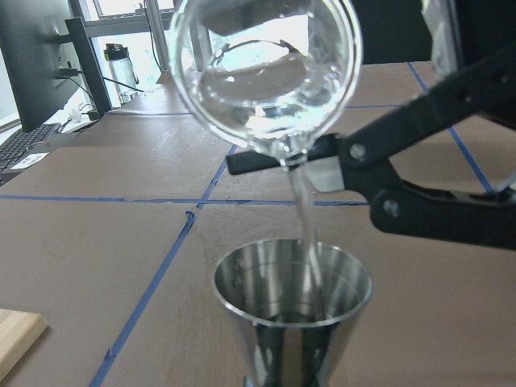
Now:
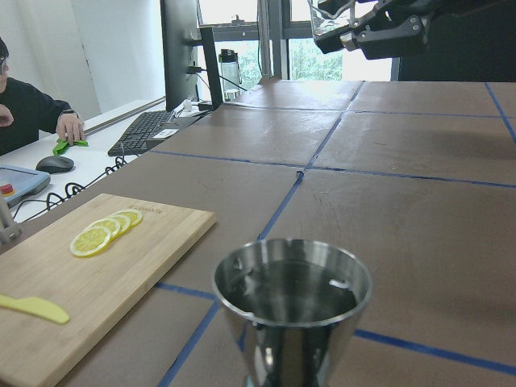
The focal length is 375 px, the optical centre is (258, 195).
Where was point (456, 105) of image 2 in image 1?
[381, 93]
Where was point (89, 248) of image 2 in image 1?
out of view
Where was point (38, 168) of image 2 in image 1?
out of view
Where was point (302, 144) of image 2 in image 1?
[199, 165]
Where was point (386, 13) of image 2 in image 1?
out of view
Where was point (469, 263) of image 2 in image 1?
[427, 363]
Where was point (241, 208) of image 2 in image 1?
[95, 289]
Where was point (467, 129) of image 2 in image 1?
hidden
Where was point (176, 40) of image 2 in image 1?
[26, 38]
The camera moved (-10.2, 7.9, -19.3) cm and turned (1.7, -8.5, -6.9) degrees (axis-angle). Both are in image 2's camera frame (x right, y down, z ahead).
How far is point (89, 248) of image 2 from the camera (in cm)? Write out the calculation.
Match in image 1: out of view, so can't triangulate
Depth by eye ≈ 51.8 cm
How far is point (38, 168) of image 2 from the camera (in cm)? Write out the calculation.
Match in image 1: out of view, so can't triangulate
Depth by eye ≈ 108.0 cm
